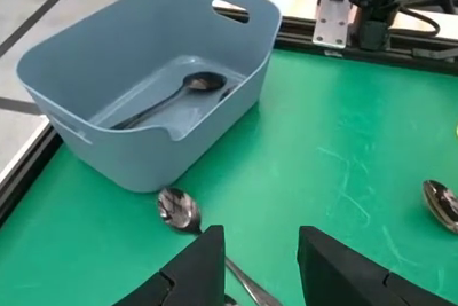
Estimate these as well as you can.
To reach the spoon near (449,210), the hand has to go right.
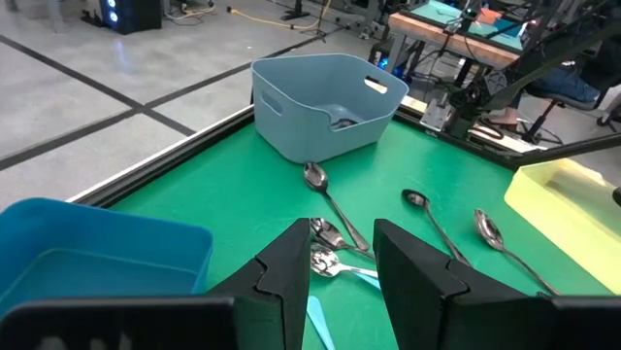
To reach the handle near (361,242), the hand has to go right.
